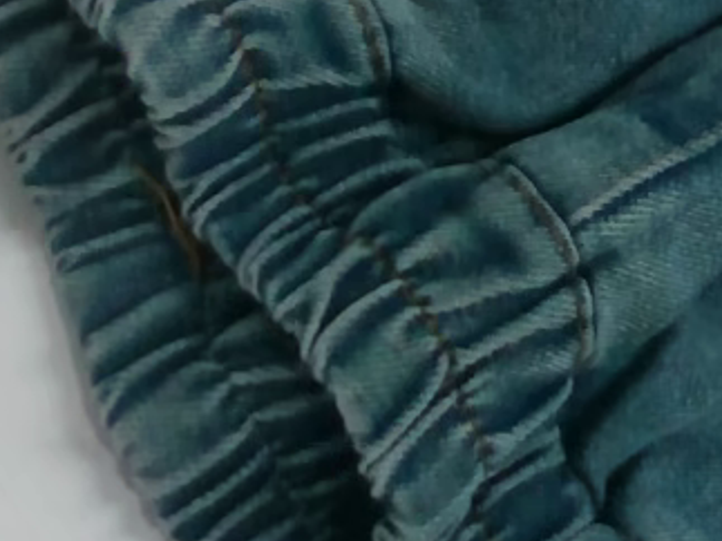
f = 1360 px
### Quick one: depth of the surface at (141, 318)?
a) 12.0 cm
b) 42.2 cm
c) 79.1 cm
d) 22.5 cm
d)

### Please verify whether the lens is less than 10 cm from the surface at (575, 68).
a) No
b) Yes
a)

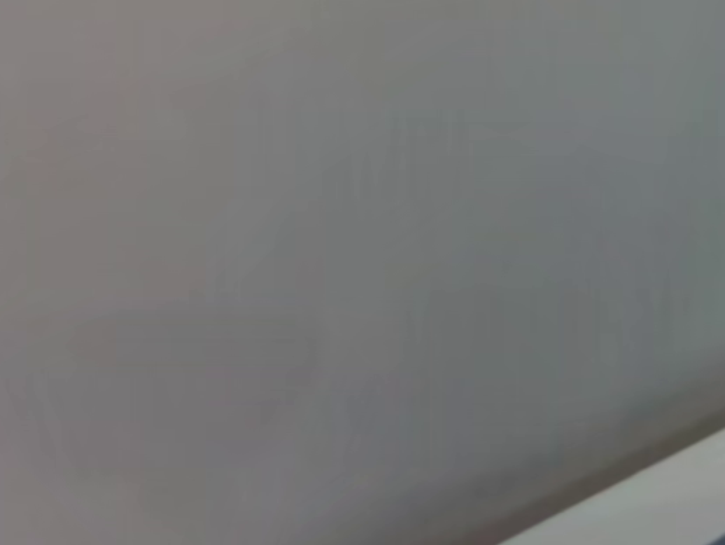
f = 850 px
### Quick one: depth of the surface at (357, 102)?
a) 9.2 cm
b) 14.9 cm
c) 24.2 cm
d) 39.3 cm
c)

### Please verify whether the lens is less than 29 cm from the surface at (235, 87).
a) No
b) Yes
b)

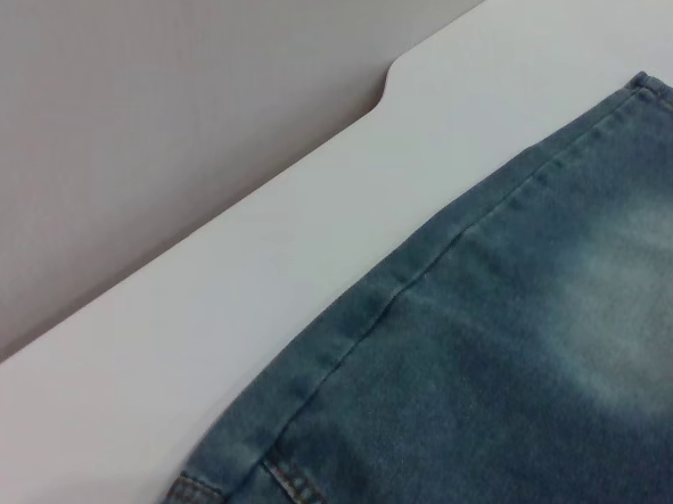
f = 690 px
### Quick one: depth of the surface at (367, 258)?
a) 22.6 cm
b) 37.5 cm
b)

### Please verify whether the lens is less than 76 cm from the surface at (173, 373).
a) No
b) Yes
b)

